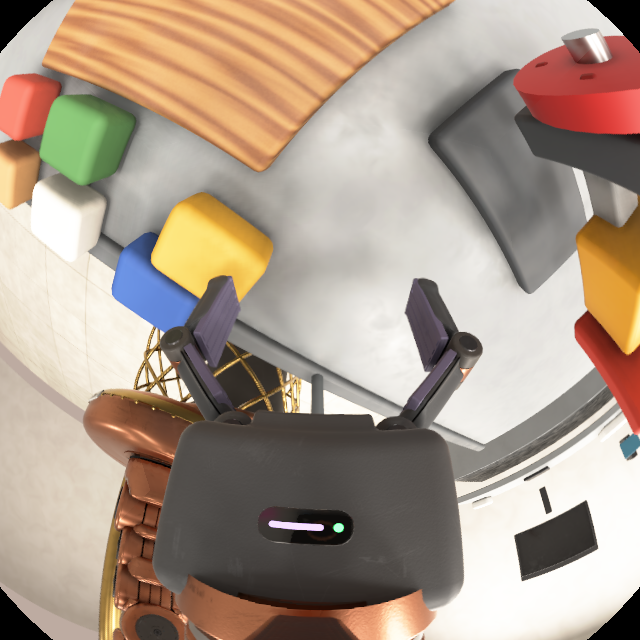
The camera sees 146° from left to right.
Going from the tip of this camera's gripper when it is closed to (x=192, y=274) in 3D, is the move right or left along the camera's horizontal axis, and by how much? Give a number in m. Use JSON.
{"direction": "left", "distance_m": 0.091}

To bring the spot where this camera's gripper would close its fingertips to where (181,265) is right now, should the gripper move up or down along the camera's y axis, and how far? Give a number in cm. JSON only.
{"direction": "up", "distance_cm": 2.3}

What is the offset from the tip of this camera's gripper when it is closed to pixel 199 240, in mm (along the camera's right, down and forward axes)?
(-79, -36, 8)

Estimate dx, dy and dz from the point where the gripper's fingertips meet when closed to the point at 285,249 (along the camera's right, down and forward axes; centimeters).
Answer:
(-3.0, -4.4, 6.7)

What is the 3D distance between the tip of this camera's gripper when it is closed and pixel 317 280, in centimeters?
8.8

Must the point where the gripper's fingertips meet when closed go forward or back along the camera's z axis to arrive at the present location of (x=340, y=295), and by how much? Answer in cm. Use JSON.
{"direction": "forward", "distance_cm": 9.6}

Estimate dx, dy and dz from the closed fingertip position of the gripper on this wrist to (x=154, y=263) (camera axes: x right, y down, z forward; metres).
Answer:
(-0.122, -0.026, 0.017)

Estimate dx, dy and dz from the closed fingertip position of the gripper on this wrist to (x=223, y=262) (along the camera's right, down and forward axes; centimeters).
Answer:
(-6.5, -2.3, 1.9)

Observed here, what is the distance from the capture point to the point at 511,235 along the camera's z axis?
6.53 inches

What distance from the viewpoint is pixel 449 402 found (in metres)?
0.36

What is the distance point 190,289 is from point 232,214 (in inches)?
2.50

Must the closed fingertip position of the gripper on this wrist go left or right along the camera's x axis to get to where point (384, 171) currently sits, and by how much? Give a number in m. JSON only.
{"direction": "right", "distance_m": 0.047}

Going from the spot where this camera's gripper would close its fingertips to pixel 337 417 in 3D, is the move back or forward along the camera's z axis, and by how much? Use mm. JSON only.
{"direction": "back", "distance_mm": 74}

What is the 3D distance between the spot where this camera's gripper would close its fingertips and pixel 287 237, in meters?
0.08

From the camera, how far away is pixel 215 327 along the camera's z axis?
0.361 feet

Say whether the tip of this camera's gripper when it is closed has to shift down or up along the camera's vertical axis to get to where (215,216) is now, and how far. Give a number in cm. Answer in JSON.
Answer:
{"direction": "up", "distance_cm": 5.4}

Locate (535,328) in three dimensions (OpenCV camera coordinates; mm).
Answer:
(304, 12, 263)

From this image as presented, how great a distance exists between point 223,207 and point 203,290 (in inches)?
2.49

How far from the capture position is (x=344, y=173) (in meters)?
0.16

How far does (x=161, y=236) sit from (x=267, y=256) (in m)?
0.08
